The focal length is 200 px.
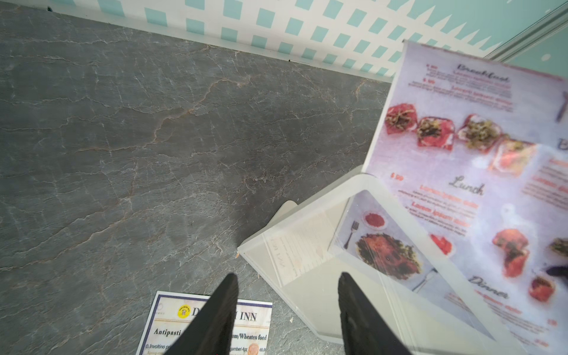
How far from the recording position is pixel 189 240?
0.825 ft

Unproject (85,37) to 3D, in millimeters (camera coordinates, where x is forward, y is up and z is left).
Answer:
(273, 173, 277)

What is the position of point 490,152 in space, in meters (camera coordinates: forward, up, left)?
(0.117, 0.011, -0.121)

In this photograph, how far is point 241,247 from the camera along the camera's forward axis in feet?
0.809

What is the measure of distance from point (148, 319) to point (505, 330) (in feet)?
0.995

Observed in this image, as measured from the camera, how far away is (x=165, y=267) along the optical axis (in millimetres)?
234

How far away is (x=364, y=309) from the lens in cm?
7.1

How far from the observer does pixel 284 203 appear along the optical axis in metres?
0.317

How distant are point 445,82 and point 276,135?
0.250 metres

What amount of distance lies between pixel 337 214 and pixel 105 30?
0.397 m

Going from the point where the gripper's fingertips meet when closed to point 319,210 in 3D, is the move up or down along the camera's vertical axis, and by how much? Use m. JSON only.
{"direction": "up", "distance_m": 0.023}

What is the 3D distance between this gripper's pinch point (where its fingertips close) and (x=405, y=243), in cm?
9.2

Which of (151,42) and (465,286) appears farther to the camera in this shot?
(151,42)

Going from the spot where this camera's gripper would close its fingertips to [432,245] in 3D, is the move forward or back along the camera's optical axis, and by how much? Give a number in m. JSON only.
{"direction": "forward", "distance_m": 0.026}

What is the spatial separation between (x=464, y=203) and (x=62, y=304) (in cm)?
35.0

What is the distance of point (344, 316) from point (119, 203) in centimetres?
26.9

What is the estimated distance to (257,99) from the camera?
35.5cm

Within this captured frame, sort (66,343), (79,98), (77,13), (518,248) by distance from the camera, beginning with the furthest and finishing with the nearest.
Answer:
(77,13)
(79,98)
(66,343)
(518,248)

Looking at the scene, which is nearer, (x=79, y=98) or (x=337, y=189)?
(x=337, y=189)

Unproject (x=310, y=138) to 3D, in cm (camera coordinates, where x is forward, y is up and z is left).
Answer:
(37.7, 6.0, -4.6)

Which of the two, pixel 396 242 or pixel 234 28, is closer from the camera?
pixel 396 242

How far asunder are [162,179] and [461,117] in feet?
1.007

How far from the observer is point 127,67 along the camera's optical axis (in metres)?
0.283

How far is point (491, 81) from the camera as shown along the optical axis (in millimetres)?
127

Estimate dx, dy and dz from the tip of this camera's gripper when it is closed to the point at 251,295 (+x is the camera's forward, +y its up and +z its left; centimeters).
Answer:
(16.5, -10.2, 4.5)

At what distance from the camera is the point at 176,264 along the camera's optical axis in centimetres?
23.9

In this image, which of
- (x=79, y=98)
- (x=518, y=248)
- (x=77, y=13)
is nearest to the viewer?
(x=518, y=248)
